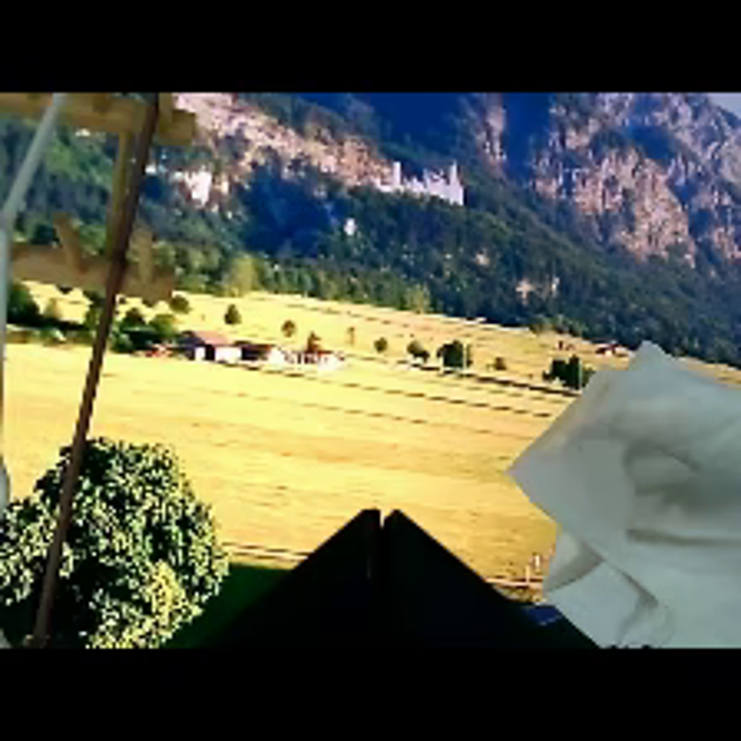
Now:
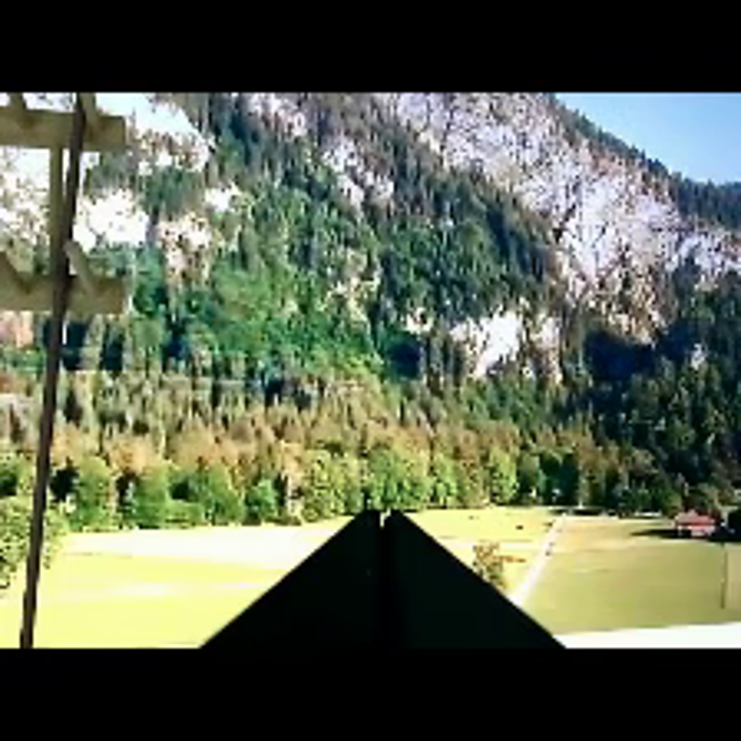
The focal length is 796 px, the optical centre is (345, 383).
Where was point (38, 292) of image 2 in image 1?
[94, 273]
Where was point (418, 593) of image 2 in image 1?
on the gripper
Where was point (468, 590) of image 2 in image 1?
on the gripper
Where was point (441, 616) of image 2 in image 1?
on the gripper
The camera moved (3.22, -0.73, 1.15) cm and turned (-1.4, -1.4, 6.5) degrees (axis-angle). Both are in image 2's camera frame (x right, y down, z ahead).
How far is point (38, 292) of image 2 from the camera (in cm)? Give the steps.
Same point in image 1: (94, 273)
Lens distortion: small
Corrected for the turn = (94, 273) rotated by (1.4, 1.4, -6.5) degrees = (103, 282)
Shift in x = 103 − 38 = 65 px
Pixels from centre = 103 − 345 = -242 px
Depth = (focal length × move right − pixels from centre × move ahead) ÷ shift = (796 × 3.22 − (-242) × 1.15) ÷ 65 = (2563.12 − (-278.3)) ÷ 65 = 2841.42 ÷ 65 = 43.7 cm
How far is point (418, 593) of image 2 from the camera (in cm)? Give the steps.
Same point in image 1: it moves with the camera, so can't triangulate
Estimated depth ≈ 12.0 cm
